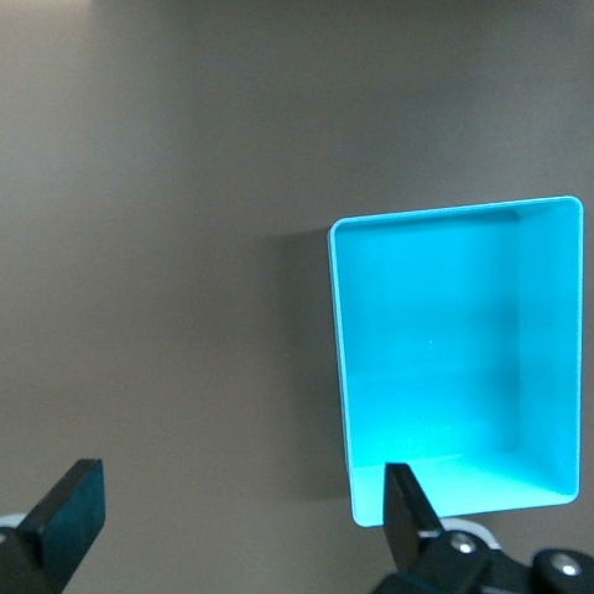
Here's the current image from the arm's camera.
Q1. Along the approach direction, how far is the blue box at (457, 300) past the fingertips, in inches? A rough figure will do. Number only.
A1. 15

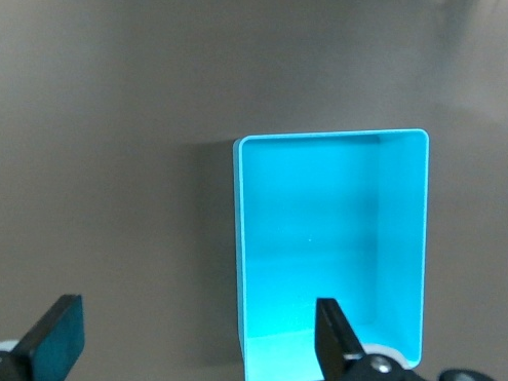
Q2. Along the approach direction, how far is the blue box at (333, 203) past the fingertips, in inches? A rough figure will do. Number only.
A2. 16

